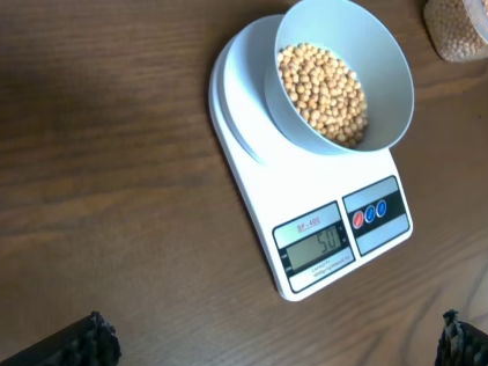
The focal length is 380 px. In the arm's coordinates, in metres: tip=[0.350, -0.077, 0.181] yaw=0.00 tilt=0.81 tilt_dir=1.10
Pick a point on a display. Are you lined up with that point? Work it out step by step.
Display: at (322, 242)
Spot straight below the gripper: (159, 316)
Error right in the picture: about 0.122 m
Error up in the picture: about 0.060 m
Picture right, in the arm's axes = (cos(yaw), sin(yaw)) = (cos(0.00), sin(0.00)) = (1.000, 0.000)
Picture up, in the arm's axes = (-sin(yaw), cos(yaw)) = (0.000, 1.000)
Move = error right * picture right + error up * picture up = 0.122 * (1.000, 0.000) + 0.060 * (0.000, 1.000) = (0.122, 0.060) m
New position = tip + move = (0.350, -0.077) + (0.122, 0.060) = (0.472, -0.017) m
Length of the move = sqrt(0.122^2 + 0.060^2) = 0.136 m
Lined up (within 0.02 m)? 0.136 >= 0.02, so no
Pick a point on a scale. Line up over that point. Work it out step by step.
Scale: at (327, 207)
Spot straight below the gripper: (159, 316)
Error right in the picture: about 0.126 m
Error up in the picture: about 0.089 m
Picture right, in the arm's axes = (cos(yaw), sin(yaw)) = (cos(0.00), sin(0.00)) = (1.000, 0.000)
Picture up, in the arm's axes = (-sin(yaw), cos(yaw)) = (0.000, 1.000)
Move = error right * picture right + error up * picture up = 0.126 * (1.000, 0.000) + 0.089 * (0.000, 1.000) = (0.126, 0.089) m
New position = tip + move = (0.350, -0.077) + (0.126, 0.089) = (0.476, 0.012) m
Length of the move = sqrt(0.126^2 + 0.089^2) = 0.154 m
Lined up to begin with (within 0.02 m)? 0.154 >= 0.02, so no
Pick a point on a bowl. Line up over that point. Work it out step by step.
Bowl: at (330, 23)
Spot straight below the gripper: (159, 316)
Error right in the picture: about 0.099 m
Error up in the picture: about 0.225 m
Picture right, in the arm's axes = (cos(yaw), sin(yaw)) = (cos(0.00), sin(0.00)) = (1.000, 0.000)
Picture up, in the arm's axes = (-sin(yaw), cos(yaw)) = (0.000, 1.000)
Move = error right * picture right + error up * picture up = 0.099 * (1.000, 0.000) + 0.225 * (0.000, 1.000) = (0.099, 0.225) m
New position = tip + move = (0.350, -0.077) + (0.099, 0.225) = (0.449, 0.148) m
Length of the move = sqrt(0.099^2 + 0.225^2) = 0.246 m
Lined up to begin with (within 0.02 m)? 0.246 >= 0.02, so no
